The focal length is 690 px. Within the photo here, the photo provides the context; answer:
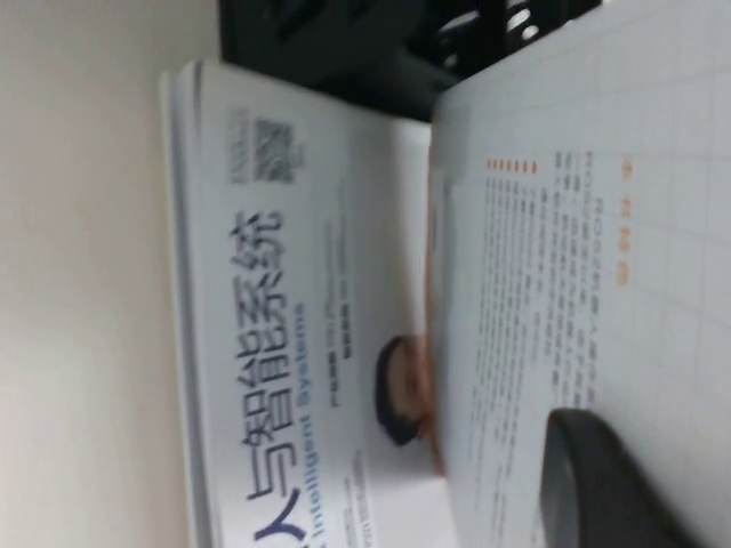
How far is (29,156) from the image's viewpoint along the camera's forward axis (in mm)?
255

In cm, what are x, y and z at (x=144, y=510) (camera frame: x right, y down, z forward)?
(-8.9, 9.4, 28.5)

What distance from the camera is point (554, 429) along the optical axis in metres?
0.106

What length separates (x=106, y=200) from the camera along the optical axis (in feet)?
0.917

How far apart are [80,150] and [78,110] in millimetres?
16

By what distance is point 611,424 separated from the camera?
0.344ft

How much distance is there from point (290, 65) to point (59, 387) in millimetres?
163

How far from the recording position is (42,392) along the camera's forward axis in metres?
0.254

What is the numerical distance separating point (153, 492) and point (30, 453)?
0.188 ft

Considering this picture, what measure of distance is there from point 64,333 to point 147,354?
0.038m

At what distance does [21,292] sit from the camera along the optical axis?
25.0 cm

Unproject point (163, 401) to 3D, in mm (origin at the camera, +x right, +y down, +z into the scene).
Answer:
(-84, 51, 296)

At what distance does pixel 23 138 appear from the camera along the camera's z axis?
0.253 m

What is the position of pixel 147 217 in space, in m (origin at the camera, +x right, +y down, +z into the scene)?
(-0.091, -0.028, 0.294)

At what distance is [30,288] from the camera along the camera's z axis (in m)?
0.253

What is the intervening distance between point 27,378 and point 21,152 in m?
0.082

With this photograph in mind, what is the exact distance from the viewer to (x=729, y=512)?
7.5 centimetres

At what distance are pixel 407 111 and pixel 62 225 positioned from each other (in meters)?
0.163
